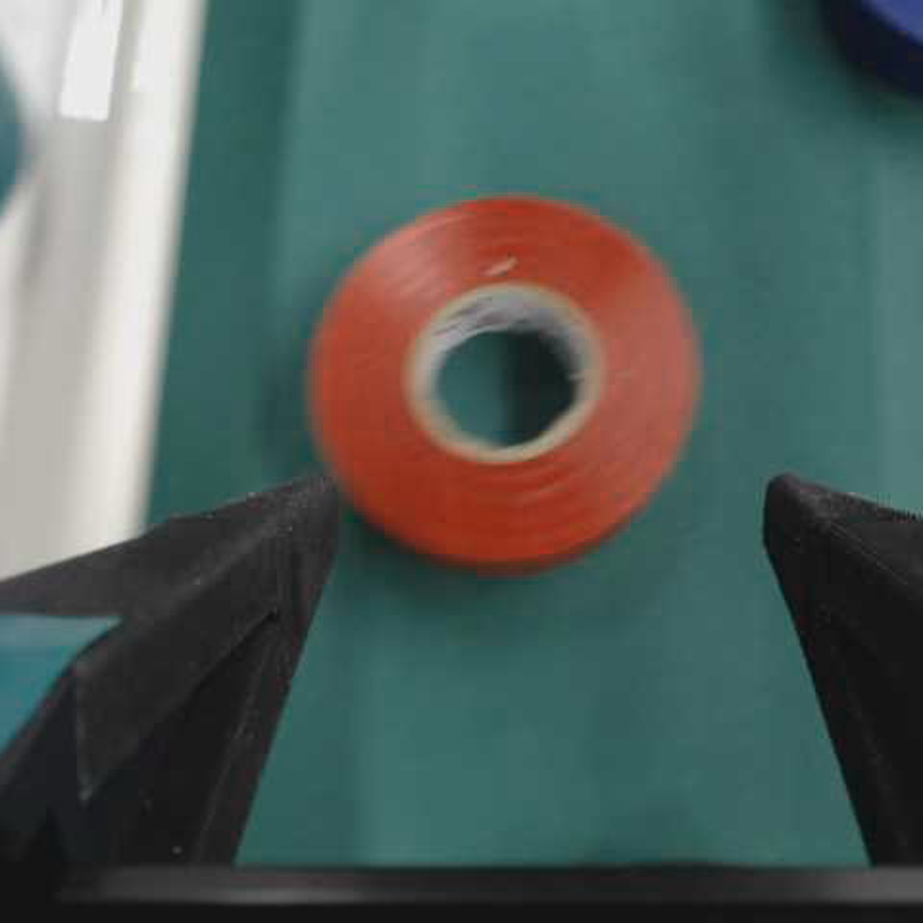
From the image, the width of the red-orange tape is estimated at 0.075 metres.
